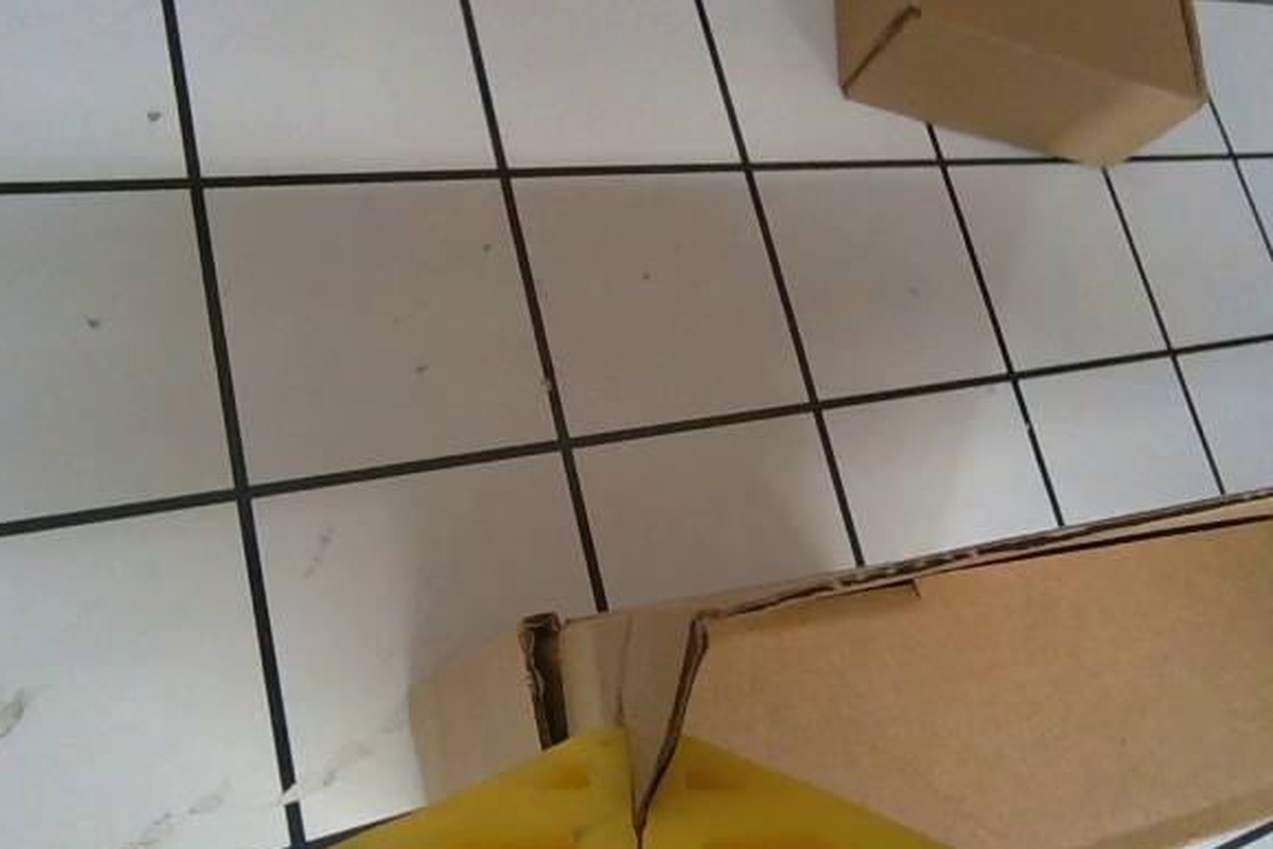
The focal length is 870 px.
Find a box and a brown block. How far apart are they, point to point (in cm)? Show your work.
Box: at (1019, 698), depth ≈ 13.5 cm
Brown block: at (1019, 27), depth ≈ 34.2 cm
Difference in the image plane ≈ 23.0 cm
Depth difference = 34.2 - 13.5 = 20.7 cm
Distance = sqrt(difference in the image plane^2 + depth difference^2) = sqrt(23.0^2 + 20.7^2) = 30.9 cm
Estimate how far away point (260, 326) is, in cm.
26.5
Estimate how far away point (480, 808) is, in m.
0.074
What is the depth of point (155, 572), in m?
0.238
